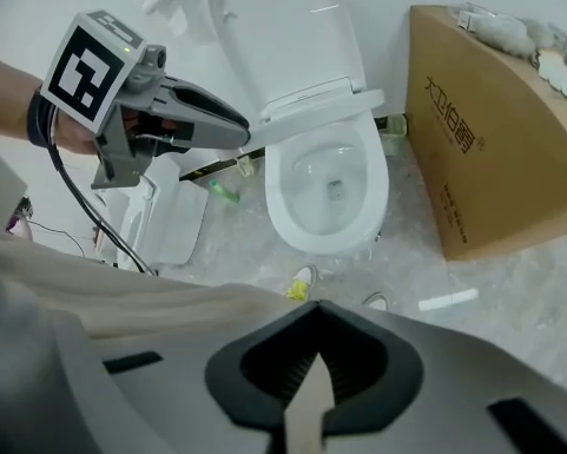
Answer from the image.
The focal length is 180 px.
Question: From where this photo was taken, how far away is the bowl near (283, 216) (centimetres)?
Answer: 46.1

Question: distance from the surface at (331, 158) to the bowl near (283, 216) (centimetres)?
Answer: 33.8

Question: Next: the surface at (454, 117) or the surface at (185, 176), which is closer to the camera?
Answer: surface at (454, 117)

